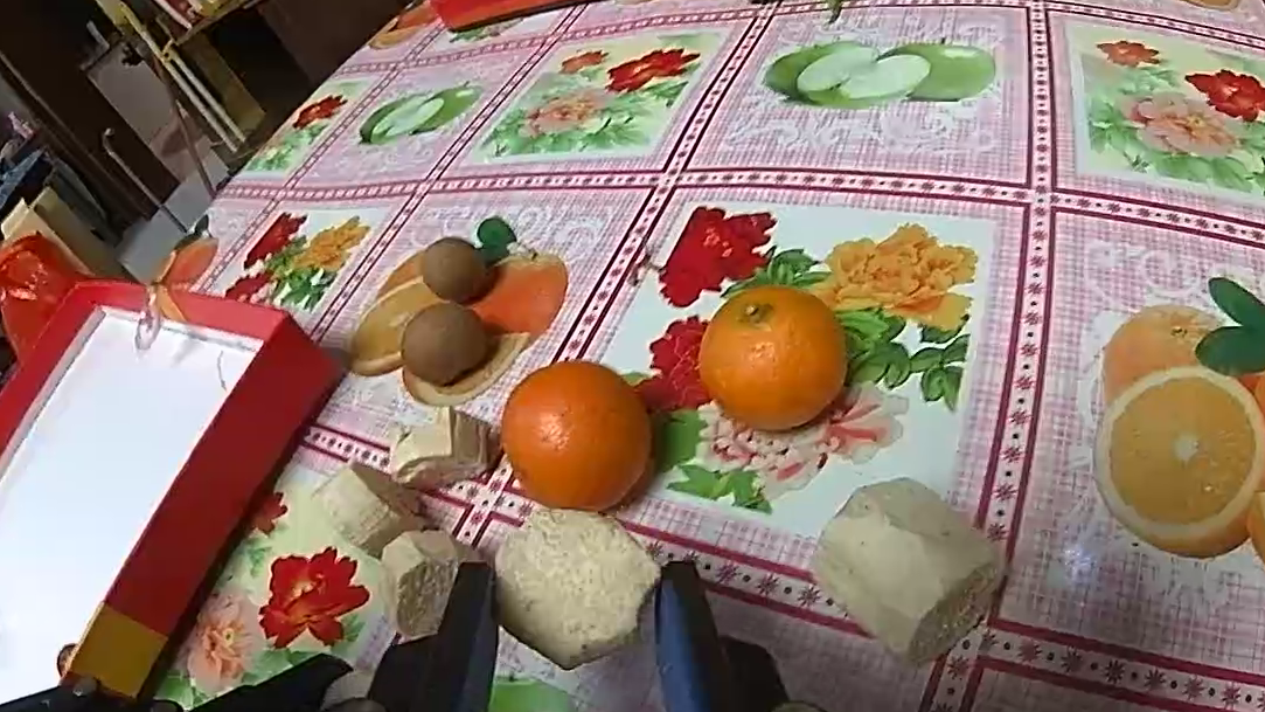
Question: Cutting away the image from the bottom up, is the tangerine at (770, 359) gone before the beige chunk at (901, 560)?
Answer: no

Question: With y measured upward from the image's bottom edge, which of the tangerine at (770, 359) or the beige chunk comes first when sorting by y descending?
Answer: the tangerine

